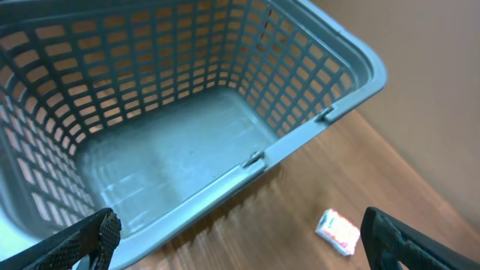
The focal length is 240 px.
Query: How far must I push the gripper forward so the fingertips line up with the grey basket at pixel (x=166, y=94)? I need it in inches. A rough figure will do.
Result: It's 16 inches.
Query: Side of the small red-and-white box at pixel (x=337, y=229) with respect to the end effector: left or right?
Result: Right.
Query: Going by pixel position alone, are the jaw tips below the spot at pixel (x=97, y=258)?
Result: No.
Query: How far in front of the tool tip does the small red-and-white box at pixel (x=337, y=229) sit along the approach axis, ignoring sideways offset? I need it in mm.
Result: Roughly 255 millimetres.
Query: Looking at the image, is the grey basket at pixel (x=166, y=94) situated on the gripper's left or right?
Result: Left for the grey basket at pixel (x=166, y=94).
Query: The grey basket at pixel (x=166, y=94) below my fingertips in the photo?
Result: No.
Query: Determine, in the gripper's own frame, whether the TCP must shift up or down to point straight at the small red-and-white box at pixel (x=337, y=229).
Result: It's down in the gripper's frame.
